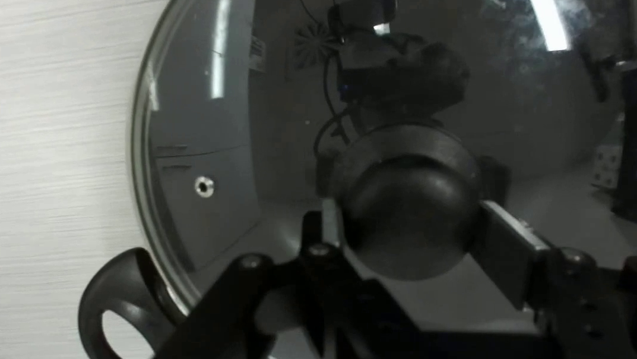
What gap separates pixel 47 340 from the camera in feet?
1.400

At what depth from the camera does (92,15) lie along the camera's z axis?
32.9 cm

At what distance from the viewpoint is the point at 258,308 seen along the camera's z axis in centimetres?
10.5

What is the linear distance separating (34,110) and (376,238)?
334 millimetres

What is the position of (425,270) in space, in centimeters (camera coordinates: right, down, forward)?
(3.9, 3.3, 15.7)

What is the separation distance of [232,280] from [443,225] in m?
0.078

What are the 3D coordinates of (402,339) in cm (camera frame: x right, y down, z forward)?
(1.6, 3.1, 8.5)

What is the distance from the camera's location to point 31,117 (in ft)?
1.188

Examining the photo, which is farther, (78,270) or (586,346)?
(78,270)

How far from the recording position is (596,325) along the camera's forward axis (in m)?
0.090

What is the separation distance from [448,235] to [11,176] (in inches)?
15.19

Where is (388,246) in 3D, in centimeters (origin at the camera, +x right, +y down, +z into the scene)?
(2.5, 2.4, 15.6)

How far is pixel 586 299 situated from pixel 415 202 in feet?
0.204

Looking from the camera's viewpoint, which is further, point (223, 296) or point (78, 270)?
point (78, 270)

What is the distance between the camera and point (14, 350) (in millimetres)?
435

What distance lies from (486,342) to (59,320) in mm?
441

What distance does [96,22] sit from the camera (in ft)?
1.085

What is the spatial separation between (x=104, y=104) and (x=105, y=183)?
68 mm

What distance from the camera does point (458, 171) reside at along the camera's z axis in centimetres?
15.5

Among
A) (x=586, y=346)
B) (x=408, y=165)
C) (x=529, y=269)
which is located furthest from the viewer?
(x=408, y=165)

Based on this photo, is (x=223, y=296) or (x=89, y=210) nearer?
(x=223, y=296)

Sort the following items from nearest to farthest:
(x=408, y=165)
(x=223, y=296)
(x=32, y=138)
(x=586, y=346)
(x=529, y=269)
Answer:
(x=586, y=346), (x=223, y=296), (x=529, y=269), (x=408, y=165), (x=32, y=138)

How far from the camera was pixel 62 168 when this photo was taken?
373 millimetres
